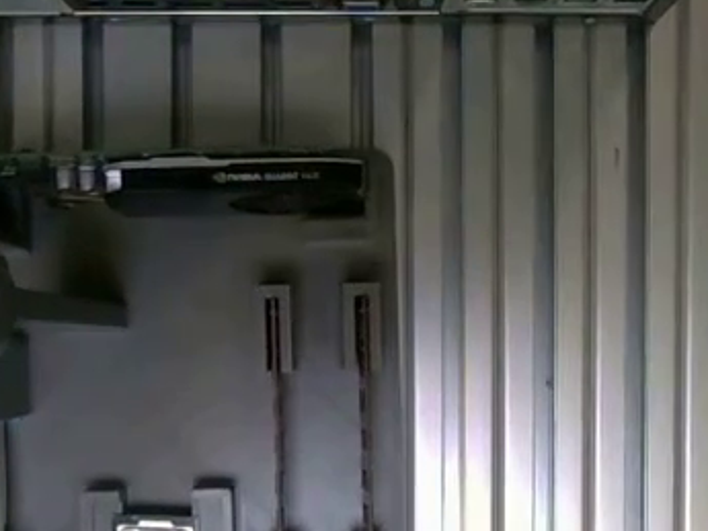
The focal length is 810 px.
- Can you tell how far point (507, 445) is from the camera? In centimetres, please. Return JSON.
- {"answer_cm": 35.1}
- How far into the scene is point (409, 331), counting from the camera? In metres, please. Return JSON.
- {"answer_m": 0.354}
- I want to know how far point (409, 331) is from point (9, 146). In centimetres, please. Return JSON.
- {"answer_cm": 19.3}
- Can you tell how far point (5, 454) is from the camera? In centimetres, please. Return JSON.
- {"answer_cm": 33.7}
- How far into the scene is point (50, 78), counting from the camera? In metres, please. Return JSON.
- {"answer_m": 0.361}
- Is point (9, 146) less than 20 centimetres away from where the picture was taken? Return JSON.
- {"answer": false}
